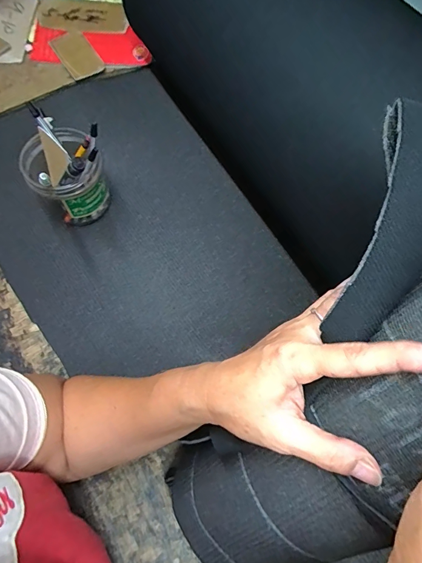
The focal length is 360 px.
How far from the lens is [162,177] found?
526mm

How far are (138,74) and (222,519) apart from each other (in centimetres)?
64.3

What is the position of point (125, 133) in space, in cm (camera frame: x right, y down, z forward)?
(-13.0, -22.3, 54.2)

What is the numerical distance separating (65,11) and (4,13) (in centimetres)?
10.7

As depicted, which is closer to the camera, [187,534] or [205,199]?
[187,534]

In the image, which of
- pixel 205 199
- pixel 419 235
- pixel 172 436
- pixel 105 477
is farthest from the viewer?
pixel 205 199

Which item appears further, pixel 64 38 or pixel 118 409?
pixel 64 38

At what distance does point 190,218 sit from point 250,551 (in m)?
0.380

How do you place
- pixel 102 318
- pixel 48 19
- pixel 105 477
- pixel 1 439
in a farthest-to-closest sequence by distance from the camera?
pixel 48 19
pixel 102 318
pixel 105 477
pixel 1 439

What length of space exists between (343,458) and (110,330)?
32.0 centimetres

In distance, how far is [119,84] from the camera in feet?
1.952

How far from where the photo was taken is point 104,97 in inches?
22.50

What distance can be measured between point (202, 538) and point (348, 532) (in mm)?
135

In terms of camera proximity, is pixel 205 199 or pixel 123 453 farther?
pixel 205 199

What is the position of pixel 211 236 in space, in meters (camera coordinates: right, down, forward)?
(0.001, -0.063, 0.496)

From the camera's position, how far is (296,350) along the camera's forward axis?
0.658 feet

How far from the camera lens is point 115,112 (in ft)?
1.847

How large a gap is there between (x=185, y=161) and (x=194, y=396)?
0.396 m

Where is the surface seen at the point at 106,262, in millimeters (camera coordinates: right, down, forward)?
(-139, -25, 475)

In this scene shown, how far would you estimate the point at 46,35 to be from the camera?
2.040 feet

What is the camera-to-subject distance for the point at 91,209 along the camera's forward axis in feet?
1.535

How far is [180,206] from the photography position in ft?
1.672

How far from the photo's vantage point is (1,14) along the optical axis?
642 mm
